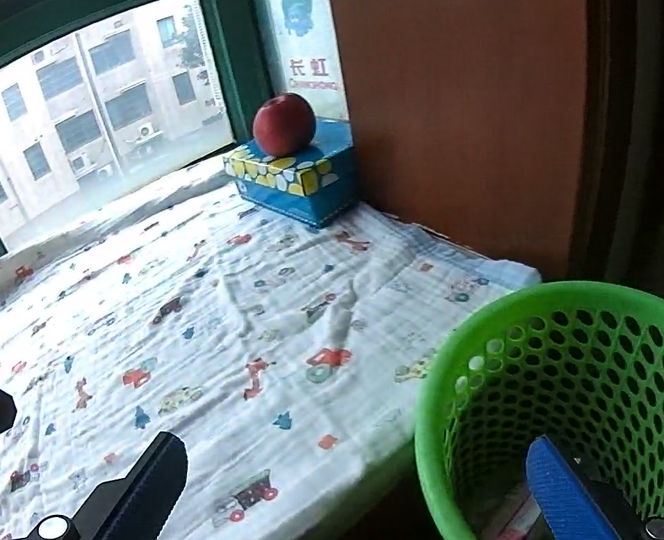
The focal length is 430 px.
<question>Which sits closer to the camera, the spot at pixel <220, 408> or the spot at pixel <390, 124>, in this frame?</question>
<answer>The spot at pixel <220, 408></answer>
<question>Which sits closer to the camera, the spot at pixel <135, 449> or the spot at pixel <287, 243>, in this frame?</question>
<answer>The spot at pixel <135, 449></answer>
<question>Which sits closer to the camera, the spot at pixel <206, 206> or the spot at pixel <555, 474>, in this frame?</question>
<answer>The spot at pixel <555, 474></answer>
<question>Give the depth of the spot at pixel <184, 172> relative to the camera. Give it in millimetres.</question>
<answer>Roughly 833 millimeters</answer>
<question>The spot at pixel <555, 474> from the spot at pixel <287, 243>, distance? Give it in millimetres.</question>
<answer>Roughly 491 millimeters</answer>
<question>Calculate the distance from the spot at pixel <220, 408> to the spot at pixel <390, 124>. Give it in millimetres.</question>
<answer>Roughly 348 millimeters</answer>
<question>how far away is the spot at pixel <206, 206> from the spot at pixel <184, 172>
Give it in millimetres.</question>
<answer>Roughly 166 millimeters</answer>
